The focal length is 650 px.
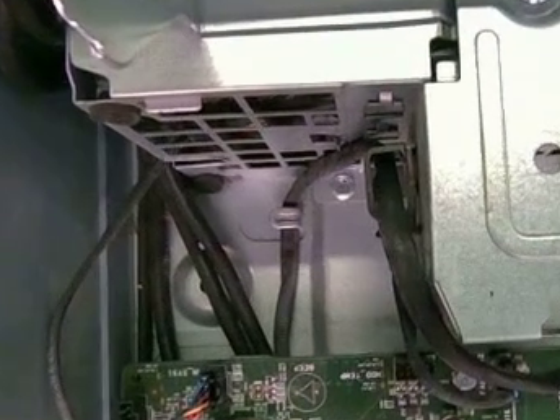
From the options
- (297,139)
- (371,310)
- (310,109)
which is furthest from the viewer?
(371,310)

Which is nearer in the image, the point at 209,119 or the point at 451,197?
the point at 451,197

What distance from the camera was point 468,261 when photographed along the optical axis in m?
0.12

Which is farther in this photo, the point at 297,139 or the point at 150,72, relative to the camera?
the point at 297,139

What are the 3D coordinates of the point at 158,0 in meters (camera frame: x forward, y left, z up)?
(0.112, 0.020, 0.035)

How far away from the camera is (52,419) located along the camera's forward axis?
0.17 meters

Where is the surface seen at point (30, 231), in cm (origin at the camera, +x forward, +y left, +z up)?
(17.0, 6.2, -0.6)

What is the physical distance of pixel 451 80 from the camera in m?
0.13

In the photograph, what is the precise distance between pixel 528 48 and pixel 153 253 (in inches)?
5.82

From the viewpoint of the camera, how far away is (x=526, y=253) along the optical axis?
0.400 feet

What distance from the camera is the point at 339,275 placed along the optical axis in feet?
0.73

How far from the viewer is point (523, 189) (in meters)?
0.12

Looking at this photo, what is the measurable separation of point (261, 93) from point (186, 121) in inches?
1.13

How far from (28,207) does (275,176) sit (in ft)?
0.28

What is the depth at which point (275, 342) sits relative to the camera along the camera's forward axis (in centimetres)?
21.8

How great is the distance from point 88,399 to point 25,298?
4.5 cm

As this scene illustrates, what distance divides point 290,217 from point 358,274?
0.03 metres

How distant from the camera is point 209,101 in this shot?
0.14 meters

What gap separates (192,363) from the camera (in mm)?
211

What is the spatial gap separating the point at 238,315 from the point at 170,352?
0.089 feet

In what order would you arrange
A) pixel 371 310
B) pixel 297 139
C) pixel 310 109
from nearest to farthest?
pixel 310 109 < pixel 297 139 < pixel 371 310

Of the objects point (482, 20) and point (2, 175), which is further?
point (2, 175)

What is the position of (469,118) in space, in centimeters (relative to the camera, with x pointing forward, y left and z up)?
(12.7, -3.8, 1.8)
